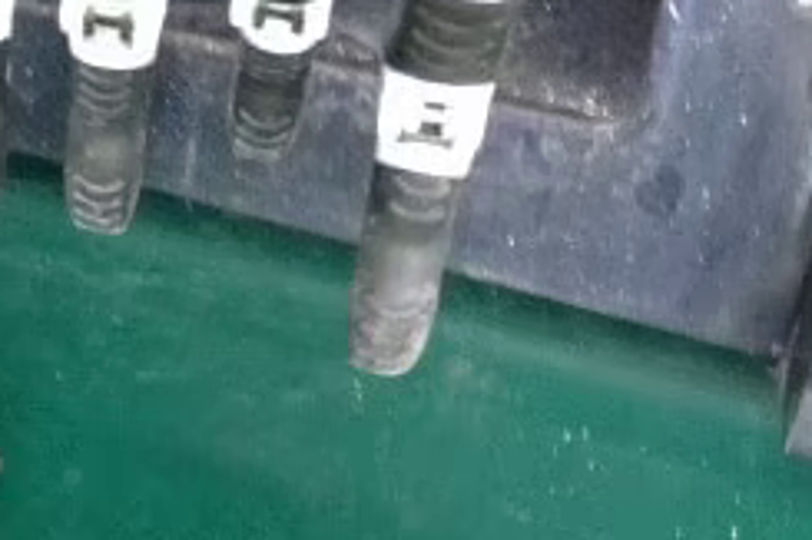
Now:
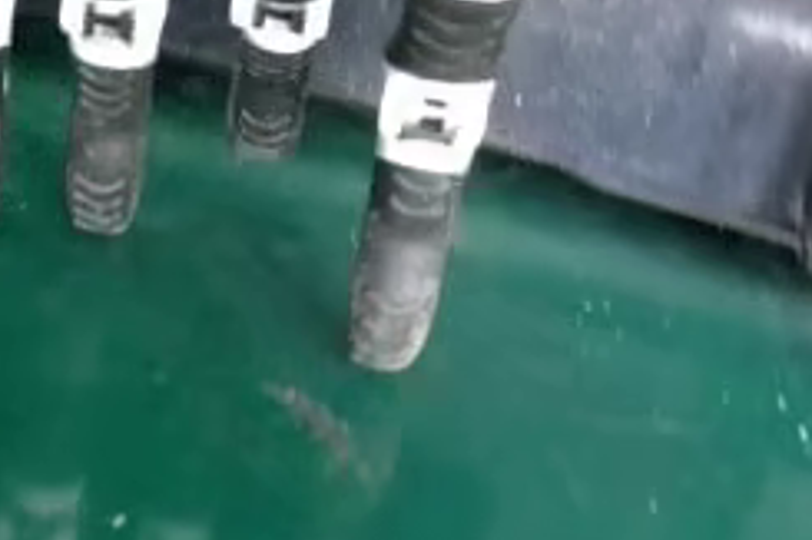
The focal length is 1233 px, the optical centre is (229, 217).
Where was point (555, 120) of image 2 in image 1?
[545, 259]
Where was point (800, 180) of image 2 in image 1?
[762, 323]
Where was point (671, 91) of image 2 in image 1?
[650, 232]
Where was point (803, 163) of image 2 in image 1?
[765, 309]
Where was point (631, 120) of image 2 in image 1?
[607, 270]
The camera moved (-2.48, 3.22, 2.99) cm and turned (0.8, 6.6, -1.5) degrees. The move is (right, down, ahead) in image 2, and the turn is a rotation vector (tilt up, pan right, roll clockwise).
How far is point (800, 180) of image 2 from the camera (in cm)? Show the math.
In image 1: (762, 323)
Lens distortion: too large to triangulate
Depth by eye ≈ 20.2 cm
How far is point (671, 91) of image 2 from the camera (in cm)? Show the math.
In image 1: (650, 232)
Lens distortion: too large to triangulate
Depth by eye ≈ 20.5 cm
